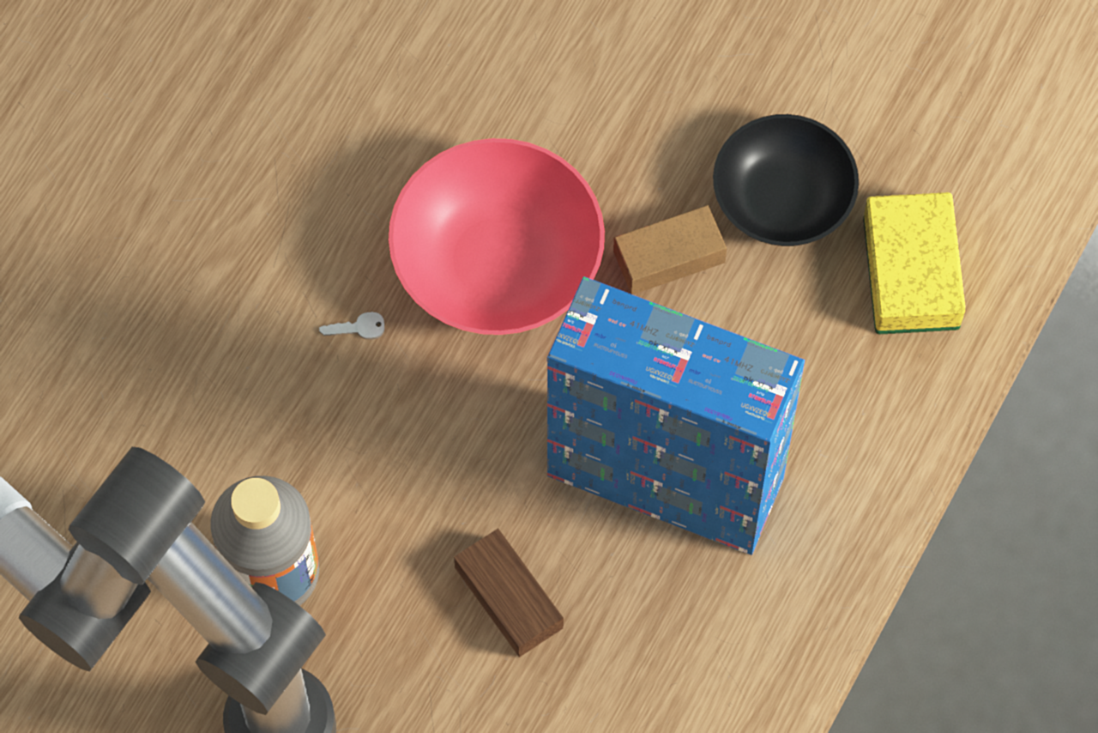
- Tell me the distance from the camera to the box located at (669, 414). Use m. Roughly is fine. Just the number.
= 2.1
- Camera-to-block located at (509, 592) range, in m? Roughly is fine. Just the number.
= 2.3
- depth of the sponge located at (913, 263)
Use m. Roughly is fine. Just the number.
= 2.3
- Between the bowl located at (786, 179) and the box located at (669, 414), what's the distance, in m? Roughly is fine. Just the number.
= 0.3
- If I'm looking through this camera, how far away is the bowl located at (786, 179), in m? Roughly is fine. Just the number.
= 2.4
